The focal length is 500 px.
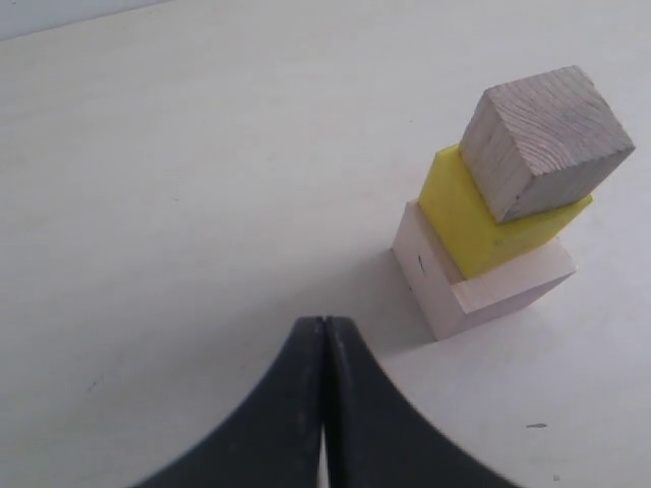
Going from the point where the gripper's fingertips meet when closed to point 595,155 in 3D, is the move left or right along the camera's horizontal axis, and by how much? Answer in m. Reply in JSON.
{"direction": "right", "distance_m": 0.115}

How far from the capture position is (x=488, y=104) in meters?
0.23

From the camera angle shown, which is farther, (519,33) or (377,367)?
(519,33)

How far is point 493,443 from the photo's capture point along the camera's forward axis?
1.111 ft

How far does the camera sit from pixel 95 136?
1.462 feet

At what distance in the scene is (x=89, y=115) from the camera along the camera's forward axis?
0.46 meters

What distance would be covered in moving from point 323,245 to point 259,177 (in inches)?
3.31

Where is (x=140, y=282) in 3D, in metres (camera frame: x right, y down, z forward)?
(-0.140, 0.047, 0.386)

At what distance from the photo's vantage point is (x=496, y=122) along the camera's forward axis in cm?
22.7

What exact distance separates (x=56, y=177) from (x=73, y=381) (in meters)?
0.17

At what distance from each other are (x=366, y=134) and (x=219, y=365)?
0.23 m

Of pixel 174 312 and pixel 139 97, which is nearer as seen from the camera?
pixel 174 312

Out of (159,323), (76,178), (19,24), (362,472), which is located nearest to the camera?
(362,472)

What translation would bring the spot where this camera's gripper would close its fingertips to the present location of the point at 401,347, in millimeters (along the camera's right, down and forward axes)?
(55, 60, 246)

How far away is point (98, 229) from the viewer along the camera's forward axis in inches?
15.99

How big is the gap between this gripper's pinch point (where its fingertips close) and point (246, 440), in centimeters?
5.3

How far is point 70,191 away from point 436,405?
13.18 inches

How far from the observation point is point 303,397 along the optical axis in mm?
82

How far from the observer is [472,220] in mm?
266

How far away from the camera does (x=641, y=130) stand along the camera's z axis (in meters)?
0.45

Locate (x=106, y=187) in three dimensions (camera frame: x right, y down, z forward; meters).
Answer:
(-0.182, -0.029, 0.423)

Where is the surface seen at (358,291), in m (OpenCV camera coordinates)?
(0.027, 0.054, 0.385)

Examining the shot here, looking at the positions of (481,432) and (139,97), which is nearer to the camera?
(481,432)

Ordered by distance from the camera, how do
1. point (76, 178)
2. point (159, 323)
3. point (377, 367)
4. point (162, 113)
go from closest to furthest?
1. point (377, 367)
2. point (159, 323)
3. point (76, 178)
4. point (162, 113)

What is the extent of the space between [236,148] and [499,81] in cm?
25.5

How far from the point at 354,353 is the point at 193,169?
363 mm

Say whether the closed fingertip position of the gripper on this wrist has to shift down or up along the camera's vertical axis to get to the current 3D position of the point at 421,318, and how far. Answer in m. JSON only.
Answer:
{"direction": "down", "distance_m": 0.041}
